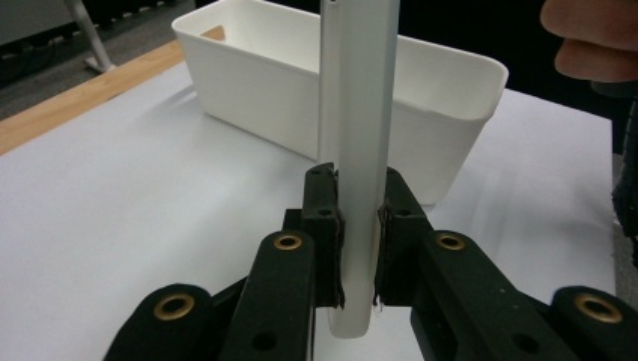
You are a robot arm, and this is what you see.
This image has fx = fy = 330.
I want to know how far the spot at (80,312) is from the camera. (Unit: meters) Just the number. 0.209
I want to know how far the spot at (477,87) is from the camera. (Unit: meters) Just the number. 0.272
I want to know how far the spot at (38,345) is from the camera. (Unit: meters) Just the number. 0.196
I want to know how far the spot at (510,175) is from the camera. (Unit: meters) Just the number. 0.308
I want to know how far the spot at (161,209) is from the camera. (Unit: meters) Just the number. 0.267
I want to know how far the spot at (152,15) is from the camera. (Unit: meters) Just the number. 2.062
